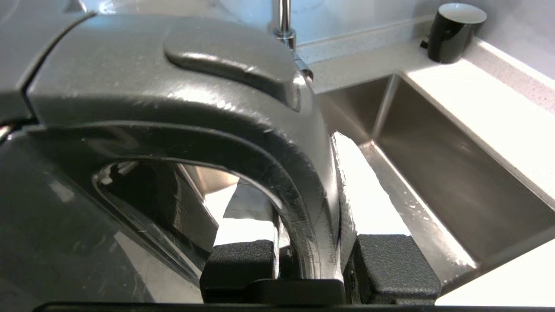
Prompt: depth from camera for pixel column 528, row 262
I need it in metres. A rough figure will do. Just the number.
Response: 0.36

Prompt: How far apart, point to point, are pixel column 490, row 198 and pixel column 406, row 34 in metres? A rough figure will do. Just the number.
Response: 0.39

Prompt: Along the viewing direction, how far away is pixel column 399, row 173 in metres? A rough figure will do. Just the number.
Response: 0.70

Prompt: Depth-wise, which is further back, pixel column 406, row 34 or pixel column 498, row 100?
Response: pixel column 406, row 34

